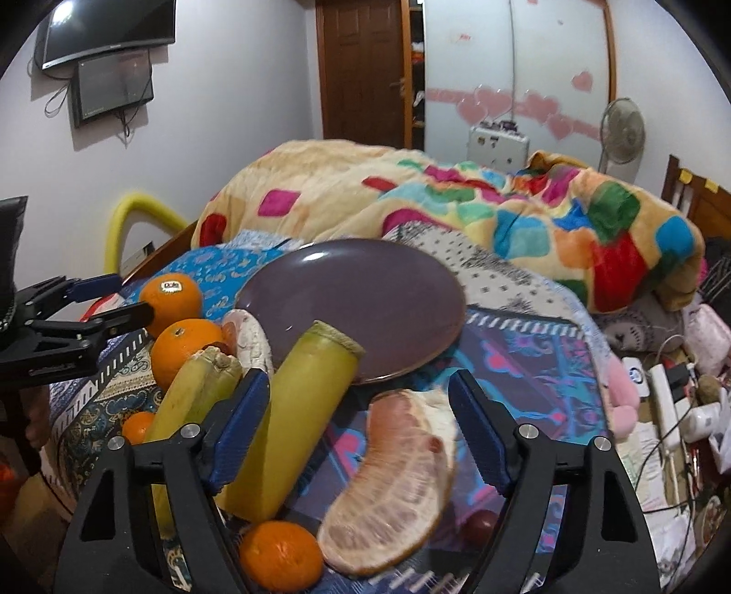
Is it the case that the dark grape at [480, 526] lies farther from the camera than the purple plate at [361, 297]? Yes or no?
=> No
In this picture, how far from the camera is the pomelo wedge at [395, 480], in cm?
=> 11.5 cm
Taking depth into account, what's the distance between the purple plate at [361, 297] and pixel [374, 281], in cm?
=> 2.5 cm
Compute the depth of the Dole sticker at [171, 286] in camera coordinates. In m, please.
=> 0.205 m
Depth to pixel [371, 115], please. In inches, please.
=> 85.7 in
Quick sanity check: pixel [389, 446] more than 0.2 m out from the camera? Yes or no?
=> No
